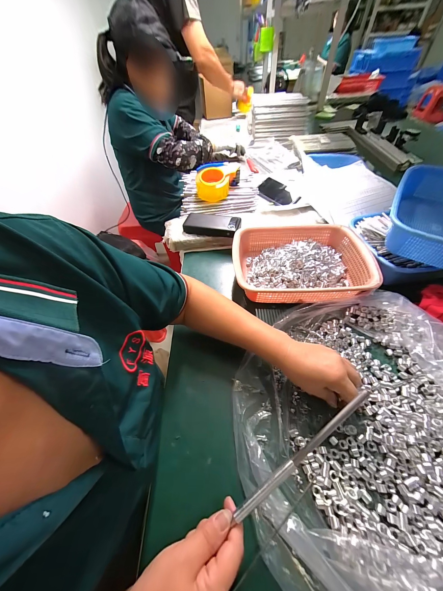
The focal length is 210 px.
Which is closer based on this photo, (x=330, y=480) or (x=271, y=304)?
(x=330, y=480)

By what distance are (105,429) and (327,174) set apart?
893 millimetres

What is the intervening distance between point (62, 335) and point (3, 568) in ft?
0.420

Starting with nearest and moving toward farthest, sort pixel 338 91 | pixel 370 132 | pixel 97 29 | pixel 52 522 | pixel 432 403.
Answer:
1. pixel 52 522
2. pixel 432 403
3. pixel 97 29
4. pixel 370 132
5. pixel 338 91

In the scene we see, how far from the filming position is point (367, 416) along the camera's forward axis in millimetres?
337

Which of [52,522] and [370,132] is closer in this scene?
[52,522]

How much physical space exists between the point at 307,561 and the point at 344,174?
0.909 metres

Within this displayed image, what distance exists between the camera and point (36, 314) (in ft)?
0.503

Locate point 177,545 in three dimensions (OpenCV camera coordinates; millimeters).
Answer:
(-46, 262, 224)

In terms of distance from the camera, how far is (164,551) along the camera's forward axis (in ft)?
0.731

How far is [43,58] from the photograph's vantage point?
0.824m

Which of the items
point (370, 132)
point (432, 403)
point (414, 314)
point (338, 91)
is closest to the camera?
point (432, 403)

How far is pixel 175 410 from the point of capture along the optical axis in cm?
36.0

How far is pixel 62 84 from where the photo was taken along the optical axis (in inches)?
32.69

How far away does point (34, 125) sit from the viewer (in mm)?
935

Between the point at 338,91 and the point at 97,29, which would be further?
the point at 338,91

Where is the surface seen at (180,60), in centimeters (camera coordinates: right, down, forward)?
(-13.6, -78.0, 70.9)

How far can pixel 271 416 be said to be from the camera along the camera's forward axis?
1.131 ft

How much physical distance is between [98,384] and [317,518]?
315mm

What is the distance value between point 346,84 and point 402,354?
6.105 ft

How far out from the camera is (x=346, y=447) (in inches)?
12.27

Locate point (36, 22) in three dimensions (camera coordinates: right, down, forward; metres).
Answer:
(-0.680, -1.005, 0.787)

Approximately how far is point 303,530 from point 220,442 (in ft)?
0.437
